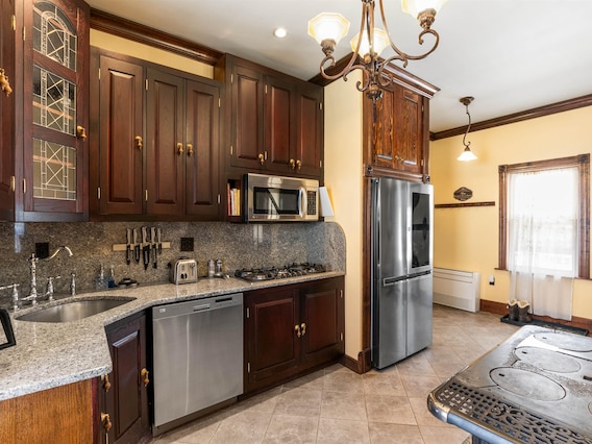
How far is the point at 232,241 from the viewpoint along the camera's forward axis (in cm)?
290

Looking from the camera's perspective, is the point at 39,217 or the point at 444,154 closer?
the point at 39,217

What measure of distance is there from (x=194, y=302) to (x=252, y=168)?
4.07 ft

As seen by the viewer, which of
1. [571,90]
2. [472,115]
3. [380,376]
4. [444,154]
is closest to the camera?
[380,376]

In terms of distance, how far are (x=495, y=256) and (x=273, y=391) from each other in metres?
3.81

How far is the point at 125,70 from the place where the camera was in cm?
212

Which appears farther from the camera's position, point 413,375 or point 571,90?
point 571,90

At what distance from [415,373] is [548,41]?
3.13m

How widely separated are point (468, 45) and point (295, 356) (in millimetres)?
3110

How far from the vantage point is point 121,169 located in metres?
2.11

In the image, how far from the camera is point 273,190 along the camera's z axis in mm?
2742

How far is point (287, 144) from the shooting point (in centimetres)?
288

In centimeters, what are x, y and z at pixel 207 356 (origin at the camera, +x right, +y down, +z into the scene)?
(-63, 96, 213)

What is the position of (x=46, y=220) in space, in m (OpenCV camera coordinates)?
(-1.40, -0.01, 1.71)

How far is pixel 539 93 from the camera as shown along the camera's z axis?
3.51 m

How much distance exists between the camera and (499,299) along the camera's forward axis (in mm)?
4361

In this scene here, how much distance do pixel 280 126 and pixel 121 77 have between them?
1306mm

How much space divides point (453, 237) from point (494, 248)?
0.62m

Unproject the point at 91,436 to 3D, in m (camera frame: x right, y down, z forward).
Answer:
(-0.72, 0.76, 1.07)

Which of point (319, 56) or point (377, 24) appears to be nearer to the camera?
point (377, 24)

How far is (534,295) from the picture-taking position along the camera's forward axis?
3994 mm

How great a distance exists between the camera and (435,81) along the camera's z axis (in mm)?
3272

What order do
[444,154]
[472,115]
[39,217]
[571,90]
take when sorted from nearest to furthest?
[39,217], [571,90], [472,115], [444,154]
